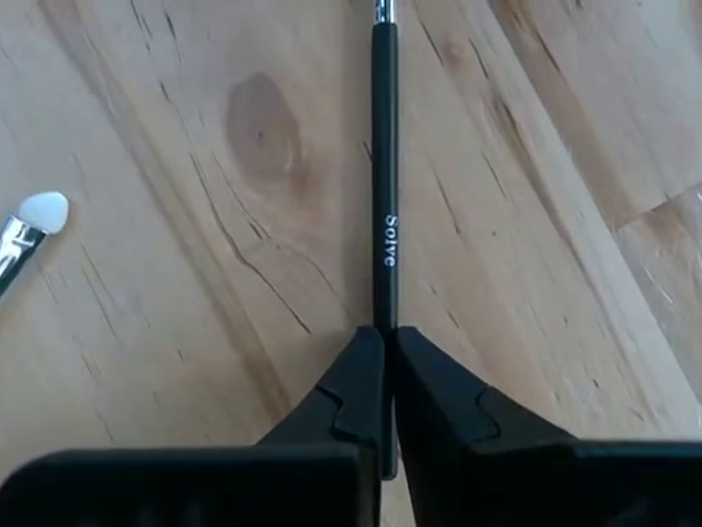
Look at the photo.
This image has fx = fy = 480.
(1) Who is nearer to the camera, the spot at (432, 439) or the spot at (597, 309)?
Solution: The spot at (432, 439)
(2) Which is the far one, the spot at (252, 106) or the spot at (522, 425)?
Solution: The spot at (252, 106)
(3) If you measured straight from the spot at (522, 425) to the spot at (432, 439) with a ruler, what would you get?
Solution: 0.6 inches
